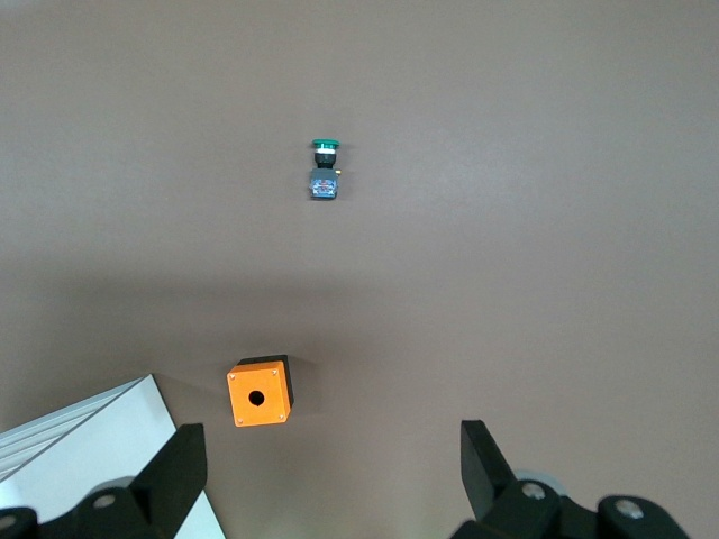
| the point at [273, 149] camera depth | 61.6 centimeters. |
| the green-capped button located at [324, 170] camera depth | 59.1 centimeters. |
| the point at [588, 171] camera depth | 60.6 centimeters. |
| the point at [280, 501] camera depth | 68.7 centimeters. |
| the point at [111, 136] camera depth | 62.1 centimeters. |
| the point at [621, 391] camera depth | 64.4 centimeters. |
